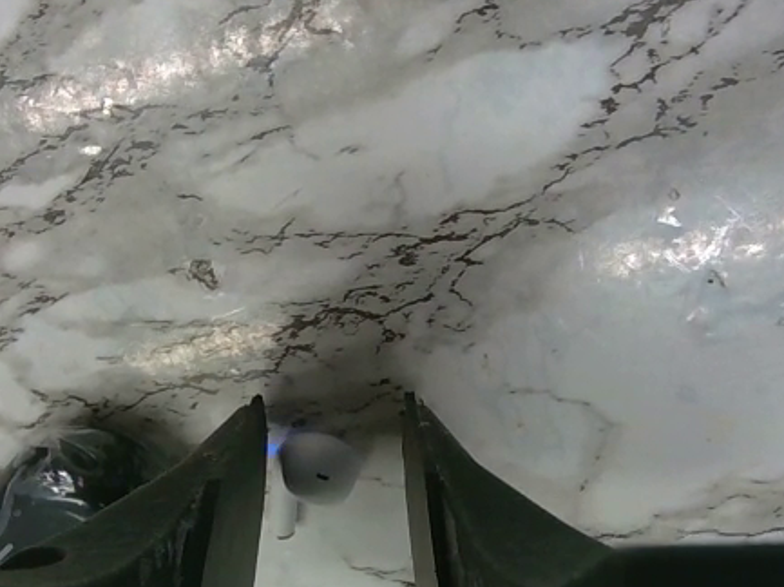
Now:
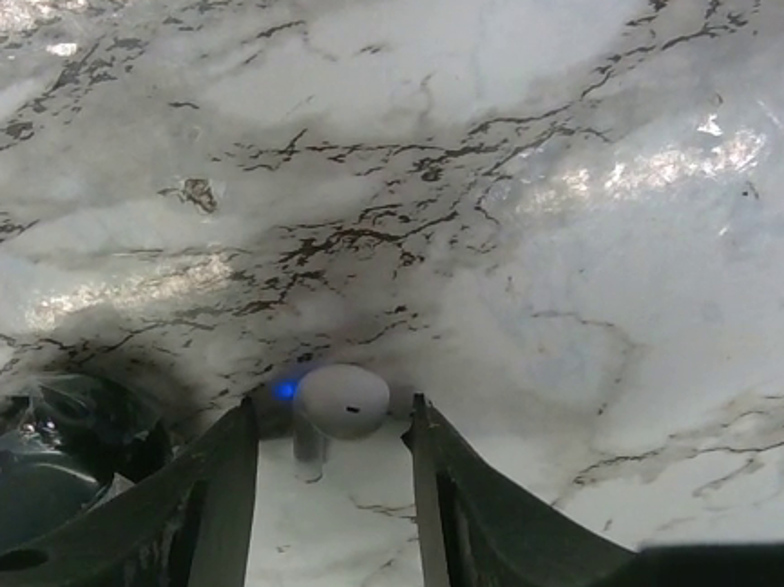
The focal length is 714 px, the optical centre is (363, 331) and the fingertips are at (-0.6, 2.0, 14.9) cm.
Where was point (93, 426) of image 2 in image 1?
[101, 477]
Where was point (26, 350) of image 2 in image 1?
[56, 405]
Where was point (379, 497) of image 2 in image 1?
[371, 559]
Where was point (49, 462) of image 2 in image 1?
[62, 508]
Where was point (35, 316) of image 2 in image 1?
[64, 375]
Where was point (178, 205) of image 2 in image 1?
[185, 282]
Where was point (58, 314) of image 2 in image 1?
[84, 374]
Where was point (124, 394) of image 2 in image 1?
[134, 449]
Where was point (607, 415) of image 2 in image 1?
[589, 492]
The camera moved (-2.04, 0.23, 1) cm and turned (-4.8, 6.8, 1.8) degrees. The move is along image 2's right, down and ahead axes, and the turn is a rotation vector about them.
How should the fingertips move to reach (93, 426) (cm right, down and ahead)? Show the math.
Same point in image 1: (101, 477)
Lens distortion: small
Corrected for the turn = (101, 477) rotated by (4.8, -6.8, -1.8) degrees = (9, 431)
Disparity in x = 9 - 93 = -84 px
Pixels from centre = 9 - 363 = -354 px
Depth = (focal length * move right - pixels from centre * move ahead) / disparity = (714 * (-2.04) - (-354) * 1) / (-84) = (-1456.56 - (-354)) / (-84) = -1102.56 / (-84) = 13.1 cm
Right of the camera = (x - centre x) * depth / focal length = (93 - 363) * 13.1 / 714 = -5.0 cm
Down from the camera = (y - centre y) * depth / focal length = (426 - 331) * 13.1 / 714 = 1.7 cm
From the fingertips = (right, down, depth) - fingertips = (-5.0, 1.7, 13.1) - (-0.6, 2.0, 14.9) = (-4.4, -0.3, -1.8) cm
Between the fingers? maybe
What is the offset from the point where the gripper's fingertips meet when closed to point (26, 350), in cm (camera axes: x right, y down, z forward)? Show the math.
Same point in image 1: (56, 405)
Lens distortion: small
Corrected for the turn = (56, 405) rotated by (4.8, -6.8, -1.8) degrees = (-46, 359)
Disparity in x = -46 - 26 = -72 px
Pixels from centre = -46 - 363 = -409 px
Depth = (focal length * move right - pixels from centre * move ahead) / disparity = (714 * (-2.04) - (-409) * 1) / (-72) = (-1456.56 - (-409)) / (-72) = -1047.56 / (-72) = 14.5 cm
Right of the camera = (x - centre x) * depth / focal length = (26 - 363) * 14.5 / 714 = -6.8 cm
Down from the camera = (y - centre y) * depth / focal length = (350 - 331) * 14.5 / 714 = 0.4 cm
From the fingertips = (right, down, depth) - fingertips = (-6.8, 0.4, 14.5) - (-0.6, 2.0, 14.9) = (-6.2, -1.6, -0.4) cm
Between the fingers? no
